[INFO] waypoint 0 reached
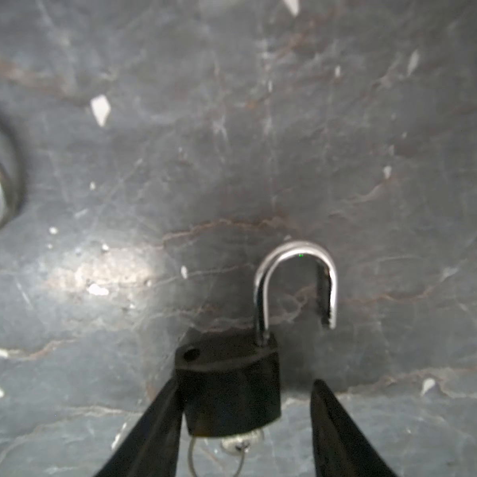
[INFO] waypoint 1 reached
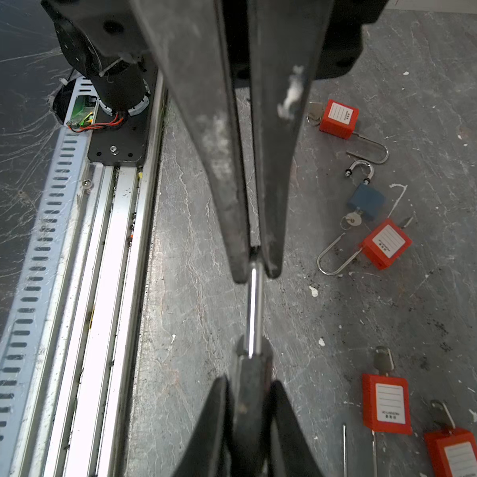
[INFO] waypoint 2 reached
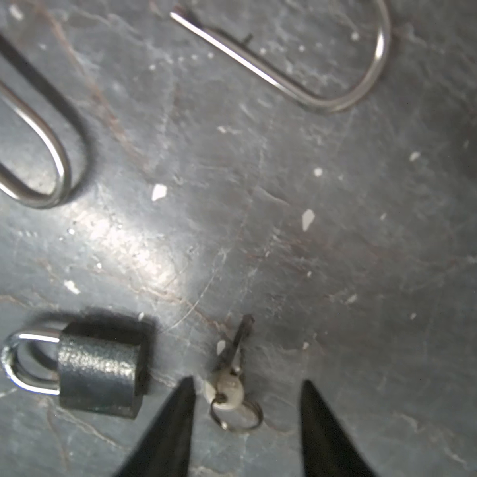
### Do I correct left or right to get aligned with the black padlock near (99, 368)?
Hmm, left.

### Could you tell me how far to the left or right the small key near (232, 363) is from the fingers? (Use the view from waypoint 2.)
That's 0.005 m to the left.

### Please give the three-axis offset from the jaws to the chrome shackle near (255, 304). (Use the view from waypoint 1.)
0.003 m to the right, 0.036 m up and 0.001 m forward to get there.

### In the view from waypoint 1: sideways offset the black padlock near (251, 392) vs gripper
Looks like 0.002 m to the right.

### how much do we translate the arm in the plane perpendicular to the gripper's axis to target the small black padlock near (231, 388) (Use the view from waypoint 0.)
Roughly 0.004 m to the left and 0.016 m up.

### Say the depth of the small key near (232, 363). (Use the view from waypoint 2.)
0.106 m or so.

